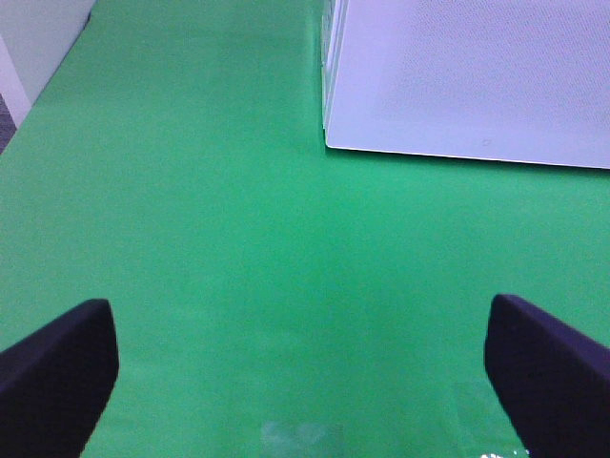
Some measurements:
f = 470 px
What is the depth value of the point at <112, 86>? 592 millimetres
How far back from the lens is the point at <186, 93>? 591 millimetres
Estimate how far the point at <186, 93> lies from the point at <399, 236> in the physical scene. 322 millimetres
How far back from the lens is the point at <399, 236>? 462 millimetres
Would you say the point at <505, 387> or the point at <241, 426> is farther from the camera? the point at <241, 426>
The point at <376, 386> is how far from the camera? 361 millimetres
